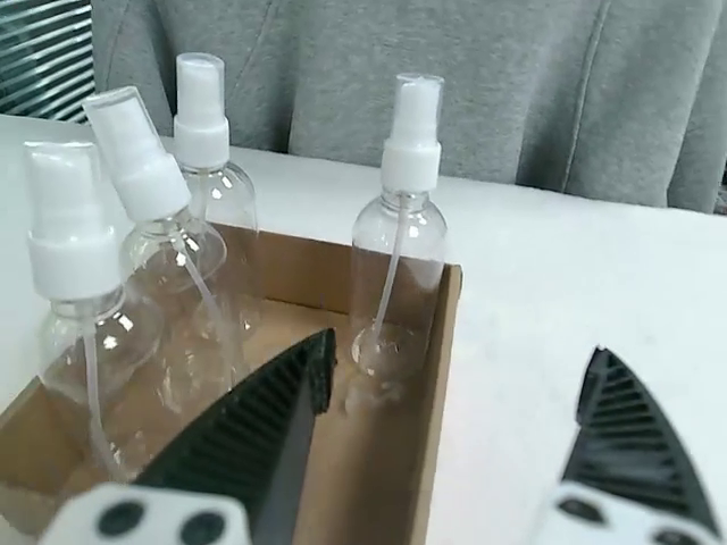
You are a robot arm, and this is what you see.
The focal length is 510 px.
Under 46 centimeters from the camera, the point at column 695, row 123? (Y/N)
Y.
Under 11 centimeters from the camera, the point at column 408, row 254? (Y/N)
N.
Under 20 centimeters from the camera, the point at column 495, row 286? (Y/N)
N.
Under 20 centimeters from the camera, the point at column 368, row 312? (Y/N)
N.
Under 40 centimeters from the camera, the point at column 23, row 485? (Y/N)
Y.
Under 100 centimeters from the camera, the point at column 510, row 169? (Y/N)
Y.
